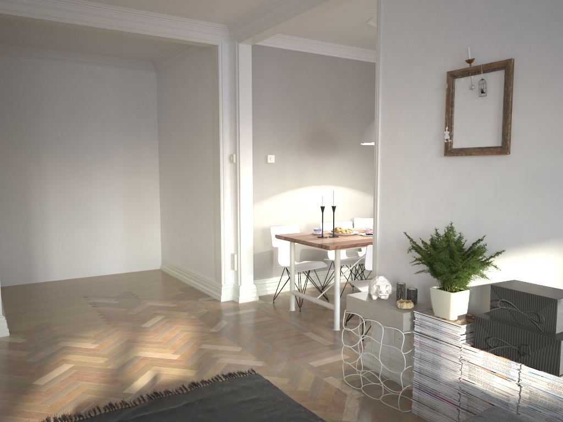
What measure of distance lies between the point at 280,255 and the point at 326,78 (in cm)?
213

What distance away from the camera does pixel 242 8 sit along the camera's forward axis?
4296mm

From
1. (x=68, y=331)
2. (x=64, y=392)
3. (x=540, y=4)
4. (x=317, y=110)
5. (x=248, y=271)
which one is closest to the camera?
(x=540, y=4)

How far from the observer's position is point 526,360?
217cm

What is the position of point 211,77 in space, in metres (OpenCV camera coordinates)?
(-0.73, -1.47, 5.07)

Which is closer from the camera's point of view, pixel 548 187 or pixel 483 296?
pixel 548 187

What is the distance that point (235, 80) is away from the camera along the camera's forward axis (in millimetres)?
4884

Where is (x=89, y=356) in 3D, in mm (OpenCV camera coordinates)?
(-1410, 1018, 3589)

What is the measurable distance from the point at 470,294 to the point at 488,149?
761 mm

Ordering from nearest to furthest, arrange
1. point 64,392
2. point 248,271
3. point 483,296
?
1. point 483,296
2. point 64,392
3. point 248,271

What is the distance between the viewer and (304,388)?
10.0 ft

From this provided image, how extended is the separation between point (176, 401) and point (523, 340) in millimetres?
1925

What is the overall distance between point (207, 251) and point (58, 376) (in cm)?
236

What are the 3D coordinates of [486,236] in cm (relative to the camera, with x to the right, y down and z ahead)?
(109, 9, 258)

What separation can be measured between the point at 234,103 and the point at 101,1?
1.49 meters

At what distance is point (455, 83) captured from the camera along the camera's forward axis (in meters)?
2.70

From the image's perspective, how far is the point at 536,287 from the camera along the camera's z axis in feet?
7.55

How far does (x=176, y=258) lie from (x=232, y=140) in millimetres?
2001

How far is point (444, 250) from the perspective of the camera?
245cm

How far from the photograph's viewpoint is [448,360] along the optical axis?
99.4 inches

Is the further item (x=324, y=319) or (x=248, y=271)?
(x=248, y=271)

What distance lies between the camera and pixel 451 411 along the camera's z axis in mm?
2519

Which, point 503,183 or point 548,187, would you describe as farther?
point 503,183
